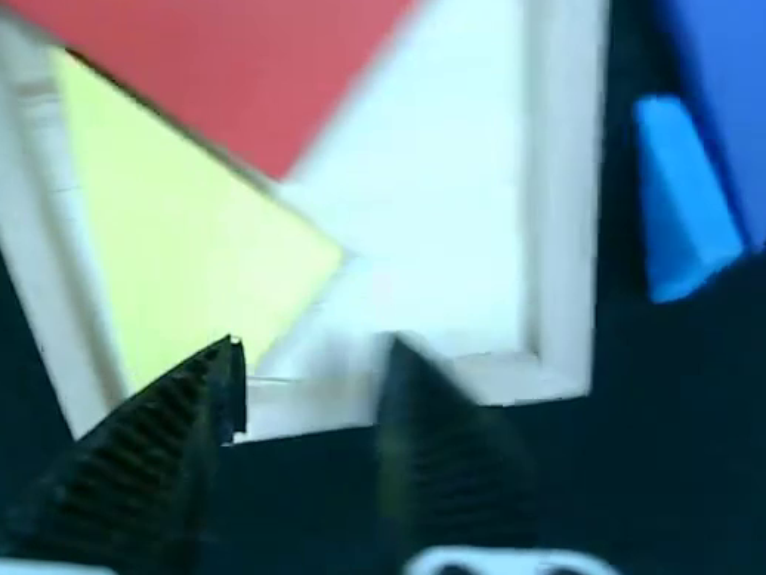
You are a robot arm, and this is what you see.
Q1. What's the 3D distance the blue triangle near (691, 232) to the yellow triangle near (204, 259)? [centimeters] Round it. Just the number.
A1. 10

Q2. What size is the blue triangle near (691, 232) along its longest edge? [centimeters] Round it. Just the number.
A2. 4

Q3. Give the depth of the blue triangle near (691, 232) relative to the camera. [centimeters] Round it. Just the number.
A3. 14

